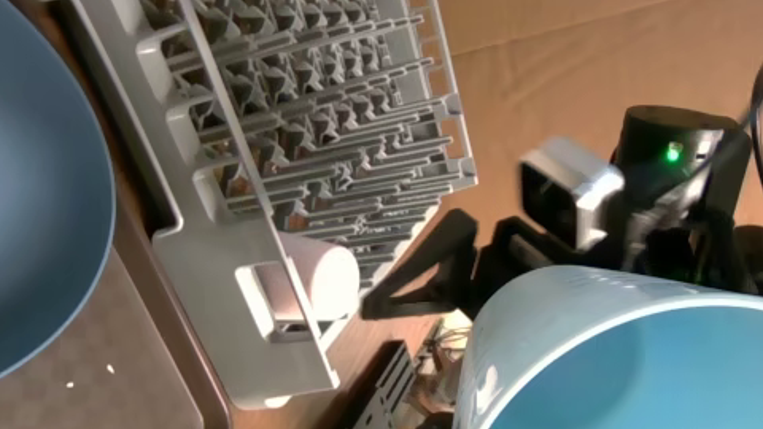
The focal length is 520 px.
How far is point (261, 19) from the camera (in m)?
0.46
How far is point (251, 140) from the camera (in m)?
0.46
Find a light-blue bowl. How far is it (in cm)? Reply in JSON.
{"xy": [23, 178], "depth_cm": 27.6}
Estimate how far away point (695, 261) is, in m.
0.30
